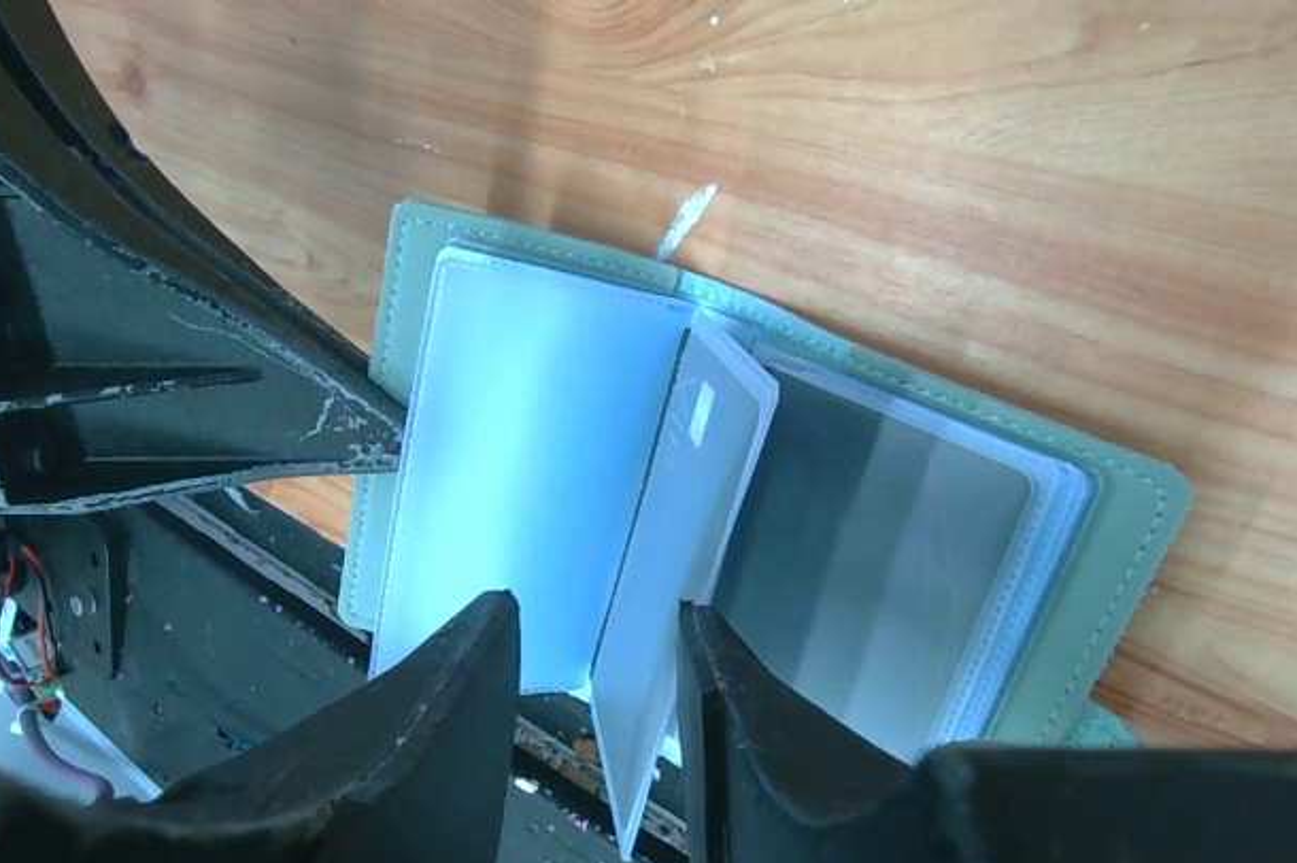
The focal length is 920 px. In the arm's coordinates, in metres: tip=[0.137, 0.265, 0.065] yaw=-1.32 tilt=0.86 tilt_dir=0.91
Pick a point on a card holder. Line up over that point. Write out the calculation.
Card holder: pixel (1081, 500)
Going straight down, the gripper lands at: (687, 572)
Gap right in the picture ~ 0.062 m
Gap up in the picture ~ 0.018 m
Picture right, in the arm's axes = (cos(yaw), sin(yaw)) = (cos(-1.32), sin(-1.32)) = (0.248, -0.969)
Picture up, in the arm's axes = (-sin(yaw), cos(yaw)) = (0.969, 0.248)
Move = gap right * picture right + gap up * picture up = 0.062 * (0.248, -0.969) + 0.018 * (0.969, 0.248) = (0.033, -0.056) m
New position = tip + move = (0.137, 0.265) + (0.033, -0.056) = (0.170, 0.209) m
Length of the move = sqrt(0.033**2 + (-0.056)**2) = 0.065 m
Lined up to begin with (within 0.02 m)? 0.065 >= 0.02, so no
